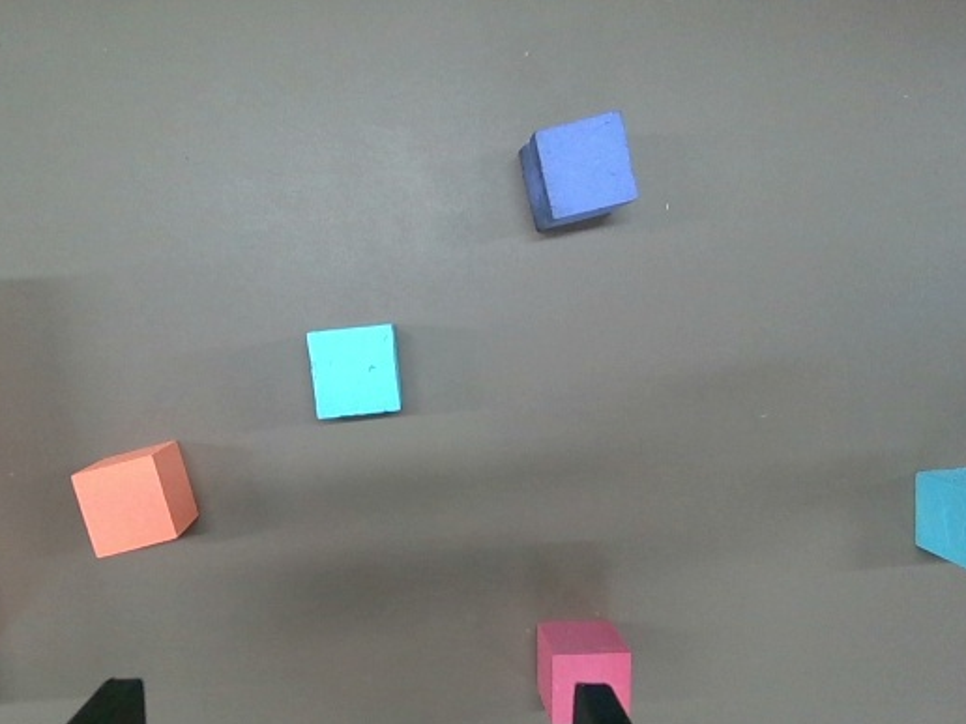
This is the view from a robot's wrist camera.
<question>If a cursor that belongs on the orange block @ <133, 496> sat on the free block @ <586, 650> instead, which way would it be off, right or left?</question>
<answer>right</answer>
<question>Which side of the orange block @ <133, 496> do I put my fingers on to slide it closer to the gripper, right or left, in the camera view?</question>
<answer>left</answer>
